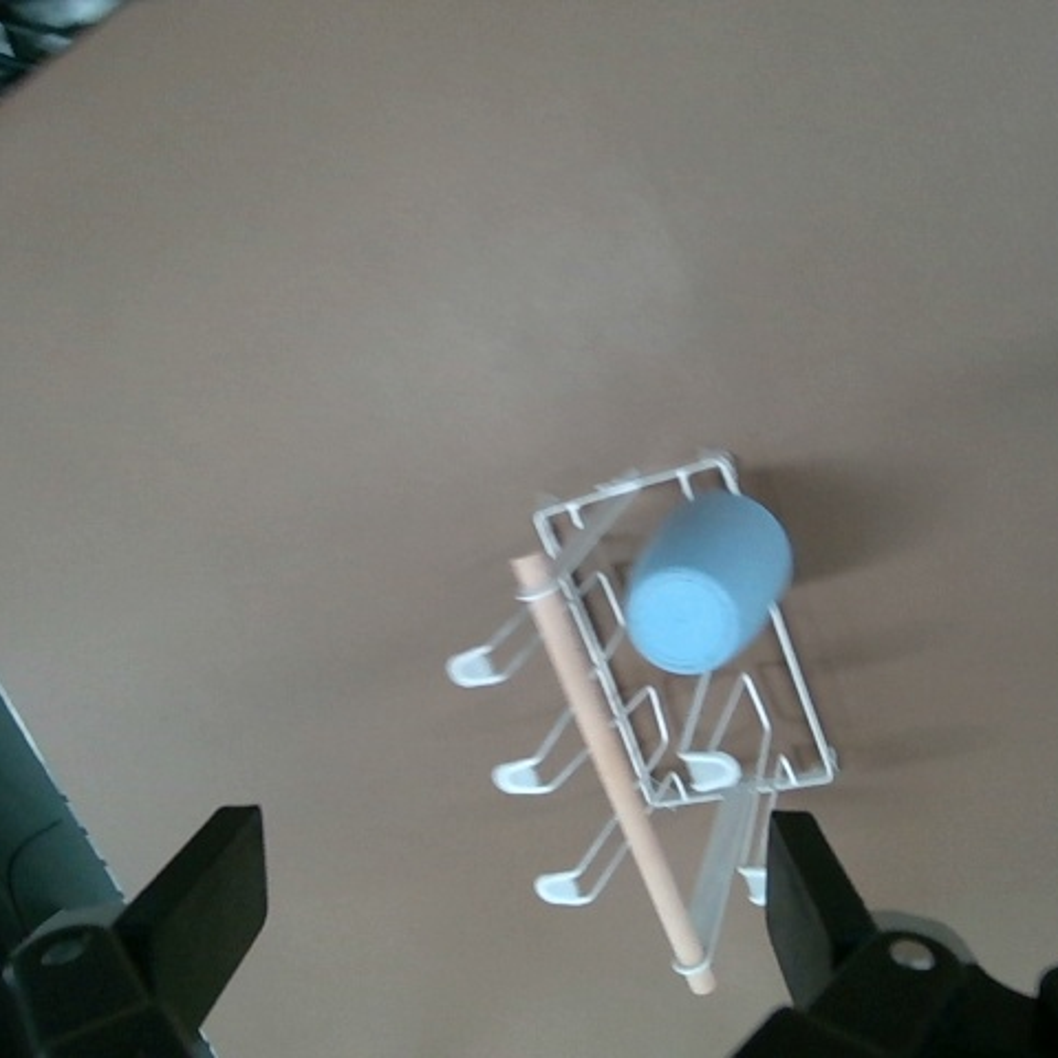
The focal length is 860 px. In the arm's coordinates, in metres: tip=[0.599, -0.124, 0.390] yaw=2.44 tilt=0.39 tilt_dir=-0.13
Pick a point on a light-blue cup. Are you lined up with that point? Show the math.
Light-blue cup: at (706, 578)
Going straight down, the gripper lands at: (764, 457)
Gap right in the picture ≈ -0.005 m
Gap up in the picture ≈ -0.022 m
Picture right, in the arm's axes = (cos(yaw), sin(yaw)) = (cos(2.44), sin(2.44)) = (-0.764, 0.645)
Picture up, in the arm's axes = (-sin(yaw), cos(yaw)) = (-0.645, -0.764)
Move = gap right · picture right + gap up · picture up = -0.005 · (-0.764, 0.645) + (-0.022) · (-0.645, -0.764) = (0.018, 0.014) m
Goal = tip + move = (0.599, -0.124) + (0.018, 0.014) = (0.617, -0.110) m
Distance to move = √(0.018² + 0.014²) = 0.023 m
Lined up (within 0.02 m)? 0.023 ≥ 0.02, so no
